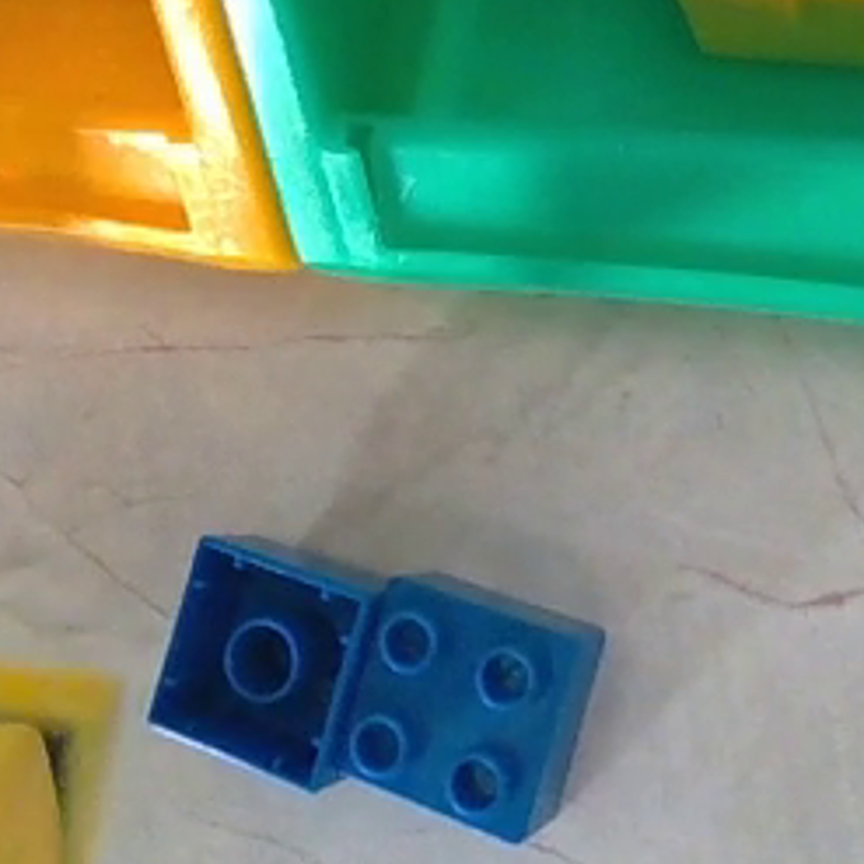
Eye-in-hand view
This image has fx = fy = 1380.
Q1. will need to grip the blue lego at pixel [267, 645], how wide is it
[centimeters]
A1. 2.9cm

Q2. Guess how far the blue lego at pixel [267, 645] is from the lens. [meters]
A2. 0.220m

